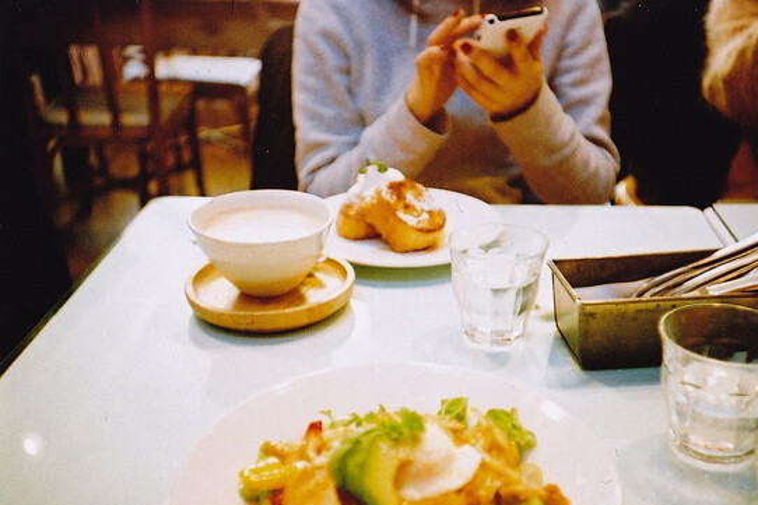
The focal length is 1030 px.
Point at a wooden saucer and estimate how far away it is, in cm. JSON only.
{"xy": [272, 308], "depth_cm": 88.1}
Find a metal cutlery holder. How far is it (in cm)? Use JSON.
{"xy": [638, 318], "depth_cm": 79.6}
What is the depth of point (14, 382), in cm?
80.3
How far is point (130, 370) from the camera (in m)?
0.819
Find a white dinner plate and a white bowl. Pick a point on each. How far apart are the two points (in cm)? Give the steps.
White dinner plate: at (410, 259), depth ≈ 96.9 cm
White bowl: at (262, 237), depth ≈ 89.5 cm
Gap across the image ≈ 12.9 cm
Depth gap = 96.9 - 89.5 = 7.4 cm
Straight-line distance = √(gap across the image² + depth gap²) = √(12.9² + 7.4²) = 14.9 cm
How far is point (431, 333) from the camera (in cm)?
87.4
